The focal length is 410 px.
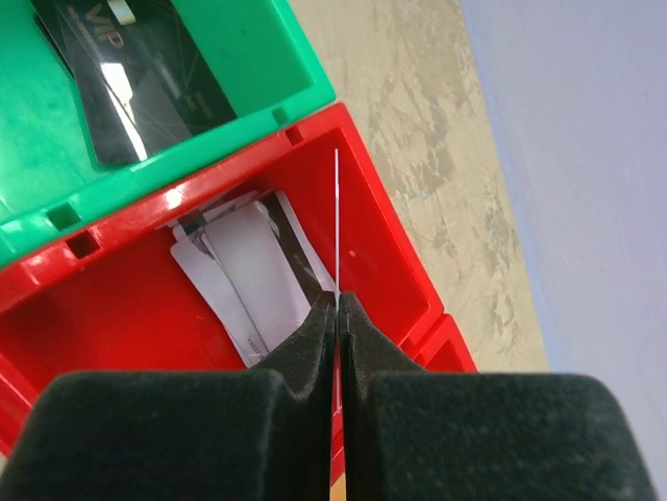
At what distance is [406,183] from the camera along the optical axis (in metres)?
0.32

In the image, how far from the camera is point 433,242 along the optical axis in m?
0.34

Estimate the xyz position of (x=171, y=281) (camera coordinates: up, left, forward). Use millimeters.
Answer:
(-13, 86, 207)

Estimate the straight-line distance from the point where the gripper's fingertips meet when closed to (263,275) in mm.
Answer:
88

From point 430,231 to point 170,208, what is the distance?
23.7cm

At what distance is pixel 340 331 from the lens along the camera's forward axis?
104 mm

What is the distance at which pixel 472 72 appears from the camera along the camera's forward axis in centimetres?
39.4

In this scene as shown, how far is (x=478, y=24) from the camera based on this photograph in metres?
0.39

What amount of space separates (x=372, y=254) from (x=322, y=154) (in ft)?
0.19

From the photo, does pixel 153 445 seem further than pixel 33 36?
No

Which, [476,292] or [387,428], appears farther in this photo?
[476,292]

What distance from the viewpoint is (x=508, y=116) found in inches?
15.55

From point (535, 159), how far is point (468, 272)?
0.435 feet

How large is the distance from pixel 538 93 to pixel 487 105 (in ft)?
0.16

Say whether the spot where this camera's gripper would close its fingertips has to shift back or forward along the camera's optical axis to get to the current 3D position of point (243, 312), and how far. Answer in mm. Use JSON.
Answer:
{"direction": "forward", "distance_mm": 71}

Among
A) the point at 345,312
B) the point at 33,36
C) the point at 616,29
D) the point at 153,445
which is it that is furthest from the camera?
the point at 616,29

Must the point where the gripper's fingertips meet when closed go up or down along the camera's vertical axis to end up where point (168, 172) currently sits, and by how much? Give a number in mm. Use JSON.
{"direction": "up", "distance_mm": 44}

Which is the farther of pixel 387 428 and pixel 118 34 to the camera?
pixel 118 34

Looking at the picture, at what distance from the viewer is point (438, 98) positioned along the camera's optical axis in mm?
358

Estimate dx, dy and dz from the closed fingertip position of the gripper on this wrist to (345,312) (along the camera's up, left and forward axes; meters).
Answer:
(0.000, -0.003, -0.031)

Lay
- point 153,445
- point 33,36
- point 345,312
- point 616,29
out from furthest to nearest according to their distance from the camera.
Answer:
1. point 616,29
2. point 33,36
3. point 345,312
4. point 153,445

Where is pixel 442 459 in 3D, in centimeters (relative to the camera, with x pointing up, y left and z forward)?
(-1.5, -0.7, 3.0)

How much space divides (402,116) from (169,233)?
8.21 inches

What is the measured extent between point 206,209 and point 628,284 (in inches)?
14.11

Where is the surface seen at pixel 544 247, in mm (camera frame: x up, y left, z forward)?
(8, -203, 405)

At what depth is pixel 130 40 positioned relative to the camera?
20.0 cm

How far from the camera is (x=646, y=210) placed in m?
0.33
